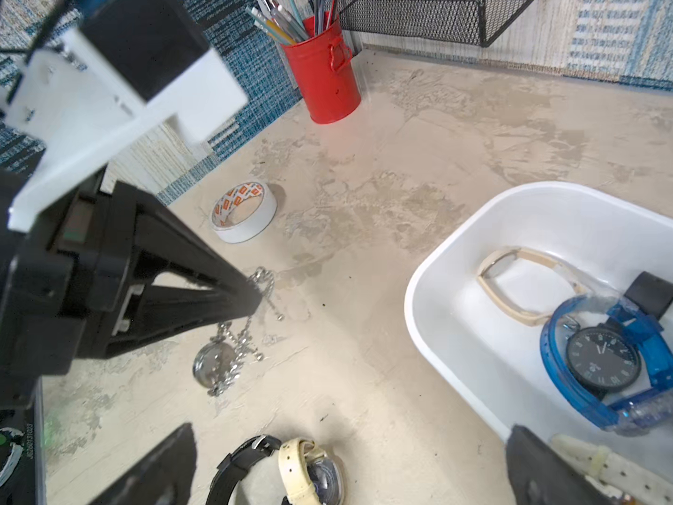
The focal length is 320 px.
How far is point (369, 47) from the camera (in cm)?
64.4
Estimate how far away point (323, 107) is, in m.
0.508
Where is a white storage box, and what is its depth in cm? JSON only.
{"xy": [611, 242], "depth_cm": 23.1}
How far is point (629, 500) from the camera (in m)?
0.179
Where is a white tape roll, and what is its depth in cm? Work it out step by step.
Pixel: (243, 230)
Opposite edges: (215, 232), (271, 191)
Apparent size = √((271 − 215)² + (232 − 191)²) = 69 px
Physical size ≈ 8.8 cm
Distance from the camera = focal length × physical size ÷ apparent size = 320 × 8.8 ÷ 69 = 40.8 cm
